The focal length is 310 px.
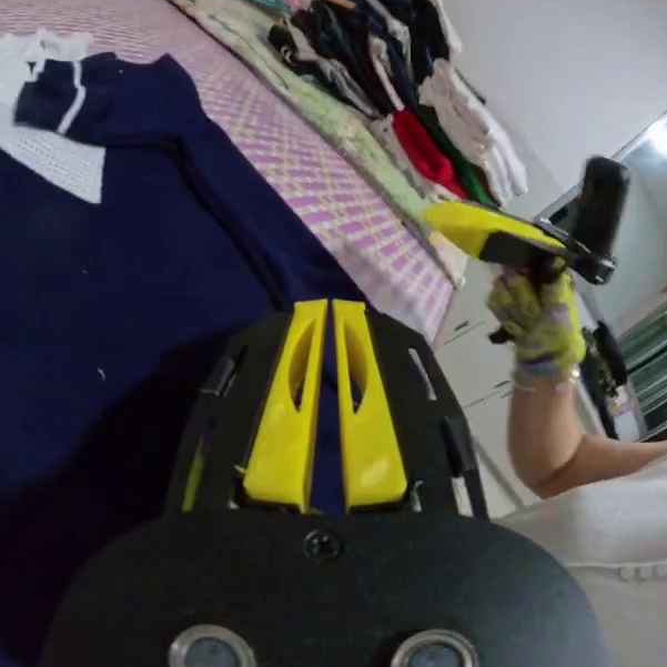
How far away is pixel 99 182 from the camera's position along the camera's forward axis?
7.15 inches

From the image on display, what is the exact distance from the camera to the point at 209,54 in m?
0.519

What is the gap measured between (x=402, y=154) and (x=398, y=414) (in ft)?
2.658

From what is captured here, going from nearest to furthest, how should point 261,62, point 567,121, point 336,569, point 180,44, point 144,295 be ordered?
point 336,569 < point 144,295 < point 180,44 < point 261,62 < point 567,121

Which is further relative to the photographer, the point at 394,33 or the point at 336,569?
the point at 394,33

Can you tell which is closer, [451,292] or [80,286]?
[80,286]

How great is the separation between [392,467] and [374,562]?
0.024 metres

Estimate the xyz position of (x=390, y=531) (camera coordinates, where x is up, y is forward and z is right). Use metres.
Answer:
(-0.037, 0.052, 0.010)

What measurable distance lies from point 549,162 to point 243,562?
2.290 meters

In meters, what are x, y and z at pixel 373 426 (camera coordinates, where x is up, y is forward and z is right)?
(-0.024, 0.077, 0.010)

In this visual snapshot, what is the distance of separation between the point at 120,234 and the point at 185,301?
0.225ft

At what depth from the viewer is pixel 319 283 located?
299mm

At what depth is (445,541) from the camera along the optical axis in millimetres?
50

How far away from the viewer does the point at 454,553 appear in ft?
0.156

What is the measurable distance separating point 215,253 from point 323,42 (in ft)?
2.838

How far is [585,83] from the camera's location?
1122 millimetres

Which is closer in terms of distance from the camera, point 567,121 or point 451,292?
point 451,292

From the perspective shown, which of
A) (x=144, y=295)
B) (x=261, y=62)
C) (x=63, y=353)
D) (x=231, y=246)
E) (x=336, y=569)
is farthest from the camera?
(x=261, y=62)

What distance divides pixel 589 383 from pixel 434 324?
166.8 centimetres

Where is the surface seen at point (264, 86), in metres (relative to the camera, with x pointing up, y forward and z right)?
(0.618, 0.623, -0.181)

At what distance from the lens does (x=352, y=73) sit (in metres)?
0.745

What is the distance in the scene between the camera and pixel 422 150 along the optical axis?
26.99 inches

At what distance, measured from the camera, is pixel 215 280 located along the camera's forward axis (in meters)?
0.222
